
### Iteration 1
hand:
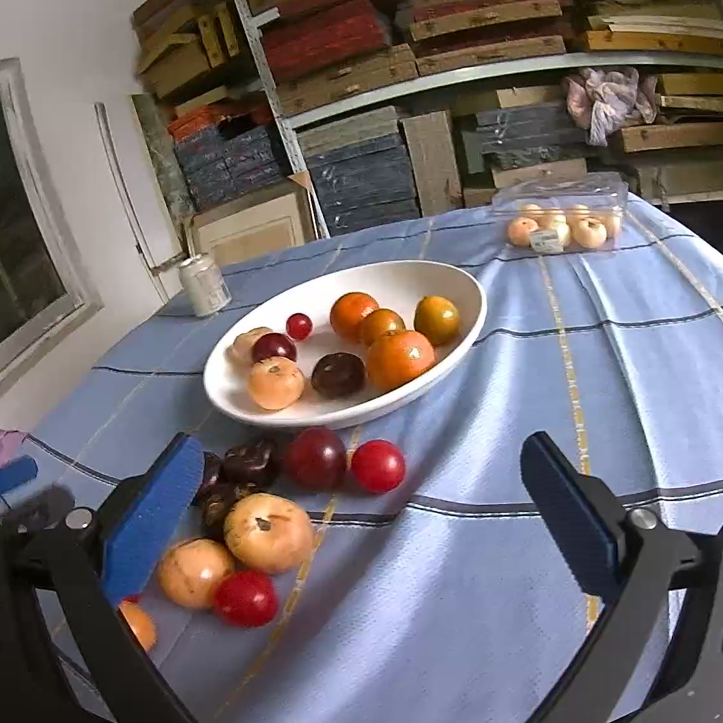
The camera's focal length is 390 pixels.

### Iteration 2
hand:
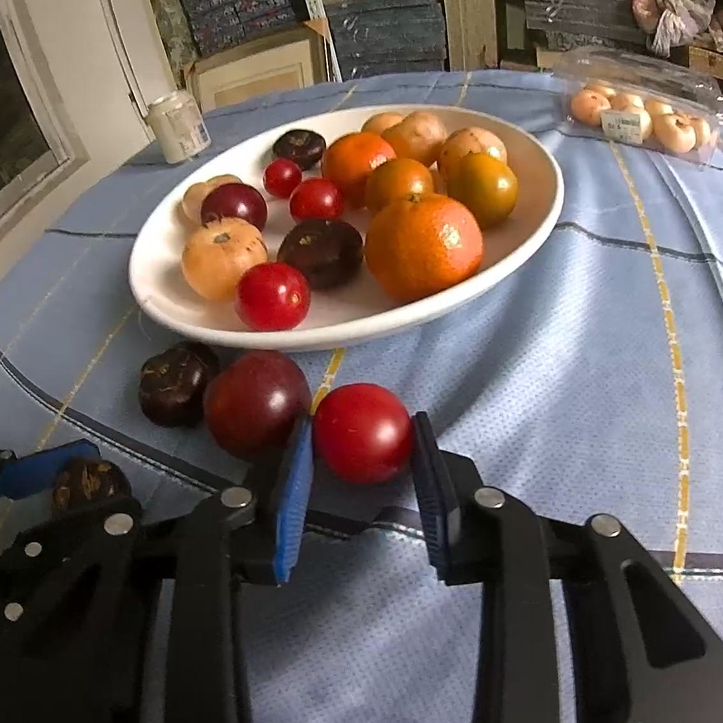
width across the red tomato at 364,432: 3.0 cm
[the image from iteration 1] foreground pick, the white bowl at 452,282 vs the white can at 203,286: the white bowl
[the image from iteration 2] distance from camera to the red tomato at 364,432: 11.2 cm
